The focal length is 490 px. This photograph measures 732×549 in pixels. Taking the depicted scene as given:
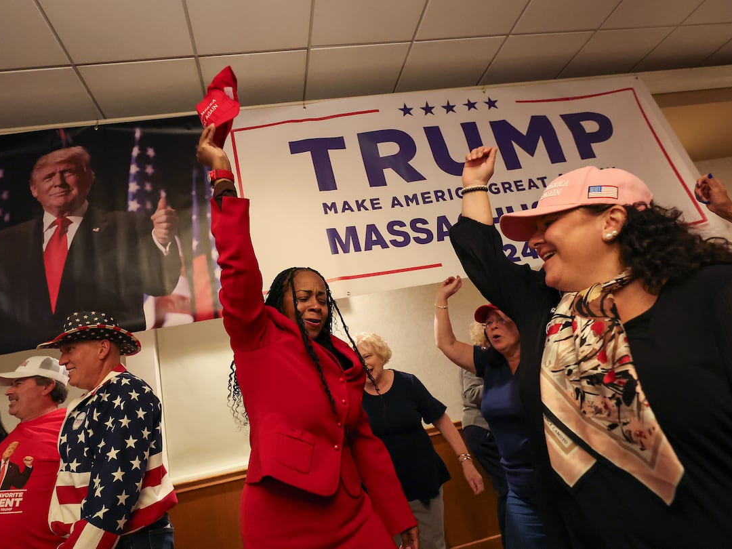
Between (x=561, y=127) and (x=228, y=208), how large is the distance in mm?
2810

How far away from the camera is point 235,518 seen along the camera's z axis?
3018mm

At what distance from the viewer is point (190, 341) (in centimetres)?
344

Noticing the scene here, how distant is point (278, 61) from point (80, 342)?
1.95m

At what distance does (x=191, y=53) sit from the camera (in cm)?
271

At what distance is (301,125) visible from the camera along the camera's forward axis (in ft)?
10.3

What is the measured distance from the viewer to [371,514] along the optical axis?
141 centimetres

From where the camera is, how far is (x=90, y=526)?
145 cm

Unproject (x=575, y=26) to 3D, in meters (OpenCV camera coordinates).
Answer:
(1.33, -1.58, 3.20)

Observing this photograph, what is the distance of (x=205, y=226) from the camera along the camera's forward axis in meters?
2.83

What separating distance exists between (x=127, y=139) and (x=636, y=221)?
2882 mm

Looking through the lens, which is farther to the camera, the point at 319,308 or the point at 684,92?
the point at 684,92

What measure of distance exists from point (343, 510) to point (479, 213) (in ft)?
2.96

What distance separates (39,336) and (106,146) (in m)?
1.20

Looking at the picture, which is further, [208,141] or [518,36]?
[518,36]

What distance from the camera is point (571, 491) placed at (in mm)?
968

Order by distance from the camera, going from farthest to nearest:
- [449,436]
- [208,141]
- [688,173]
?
1. [688,173]
2. [449,436]
3. [208,141]

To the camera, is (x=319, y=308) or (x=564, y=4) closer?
(x=319, y=308)

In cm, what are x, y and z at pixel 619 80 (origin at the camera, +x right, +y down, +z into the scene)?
(183, -140, 364)

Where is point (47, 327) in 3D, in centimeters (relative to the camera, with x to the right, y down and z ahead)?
(-172, 29, 255)

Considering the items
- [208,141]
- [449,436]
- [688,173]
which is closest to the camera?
[208,141]

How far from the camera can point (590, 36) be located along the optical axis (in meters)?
3.32

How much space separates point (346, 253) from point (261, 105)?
1195 millimetres
